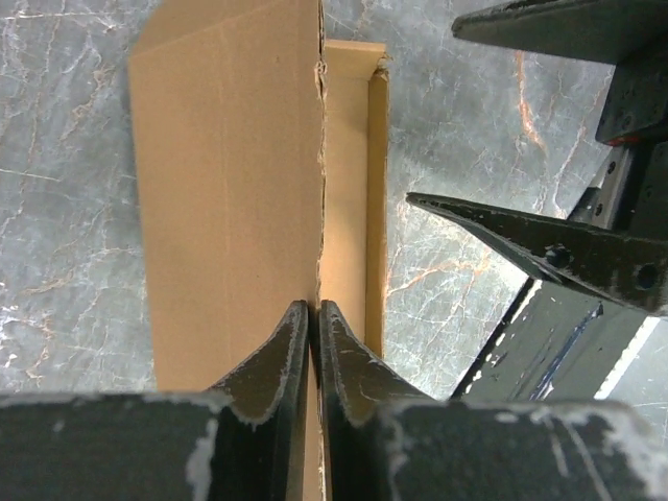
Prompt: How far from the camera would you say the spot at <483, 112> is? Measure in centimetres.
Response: The camera is separated from the spot at <483, 112> by 31.5 centimeters.

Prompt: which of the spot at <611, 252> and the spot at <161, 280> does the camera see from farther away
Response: Measured from the camera, the farther of the spot at <611, 252> and the spot at <161, 280> is the spot at <161, 280>.

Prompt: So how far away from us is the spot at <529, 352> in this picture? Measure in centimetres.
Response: The camera sees the spot at <529, 352> at a depth of 36.6 centimeters.

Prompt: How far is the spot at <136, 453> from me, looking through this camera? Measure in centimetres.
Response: The camera sees the spot at <136, 453> at a depth of 3.0 centimeters.

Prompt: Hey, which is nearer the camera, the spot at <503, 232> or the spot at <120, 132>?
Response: Between the spot at <503, 232> and the spot at <120, 132>, the lens is nearest to the spot at <503, 232>.

